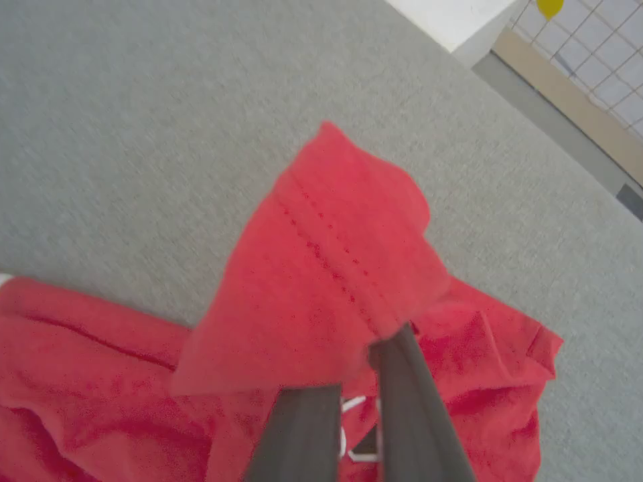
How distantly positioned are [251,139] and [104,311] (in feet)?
0.384

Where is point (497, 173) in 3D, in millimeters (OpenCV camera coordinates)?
(116, -44, 208)

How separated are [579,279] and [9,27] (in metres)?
0.402

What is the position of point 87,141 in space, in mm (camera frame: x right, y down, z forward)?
(-133, -57, 196)

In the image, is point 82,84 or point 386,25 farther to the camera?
point 386,25

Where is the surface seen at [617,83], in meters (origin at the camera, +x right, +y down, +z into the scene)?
(0.519, -0.278, 0.526)

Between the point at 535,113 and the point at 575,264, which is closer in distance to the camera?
the point at 575,264

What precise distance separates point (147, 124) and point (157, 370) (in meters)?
0.138

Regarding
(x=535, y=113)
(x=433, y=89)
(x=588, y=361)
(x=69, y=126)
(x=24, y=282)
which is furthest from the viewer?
(x=535, y=113)

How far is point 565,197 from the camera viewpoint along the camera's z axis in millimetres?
209

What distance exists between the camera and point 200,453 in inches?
5.56

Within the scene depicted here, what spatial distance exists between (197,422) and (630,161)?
83.1cm

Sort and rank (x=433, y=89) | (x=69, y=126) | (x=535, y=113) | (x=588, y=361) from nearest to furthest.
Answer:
(x=588, y=361), (x=69, y=126), (x=433, y=89), (x=535, y=113)

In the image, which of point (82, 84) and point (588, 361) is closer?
point (588, 361)

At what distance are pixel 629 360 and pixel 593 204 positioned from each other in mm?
102

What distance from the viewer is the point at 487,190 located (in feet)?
0.667

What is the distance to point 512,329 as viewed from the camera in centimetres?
16.8

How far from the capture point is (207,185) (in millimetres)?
191

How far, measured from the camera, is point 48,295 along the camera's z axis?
0.505ft

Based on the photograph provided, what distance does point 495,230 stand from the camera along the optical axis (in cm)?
19.6

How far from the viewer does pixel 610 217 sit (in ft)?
0.688

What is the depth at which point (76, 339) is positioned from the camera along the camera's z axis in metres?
0.147

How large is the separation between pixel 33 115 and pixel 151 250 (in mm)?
113
